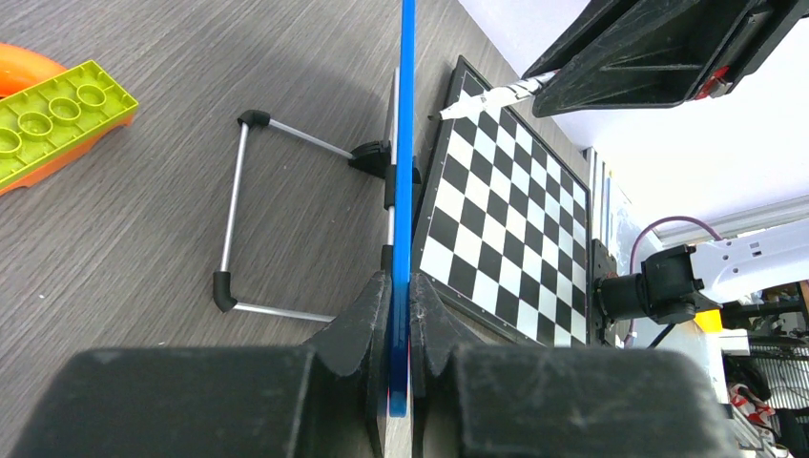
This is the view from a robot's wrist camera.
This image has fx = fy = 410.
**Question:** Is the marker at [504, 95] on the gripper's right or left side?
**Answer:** right

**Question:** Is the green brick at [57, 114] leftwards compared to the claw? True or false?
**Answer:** true

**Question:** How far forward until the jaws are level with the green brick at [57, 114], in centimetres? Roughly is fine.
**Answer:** approximately 10 centimetres

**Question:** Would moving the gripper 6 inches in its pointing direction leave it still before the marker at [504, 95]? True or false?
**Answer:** false

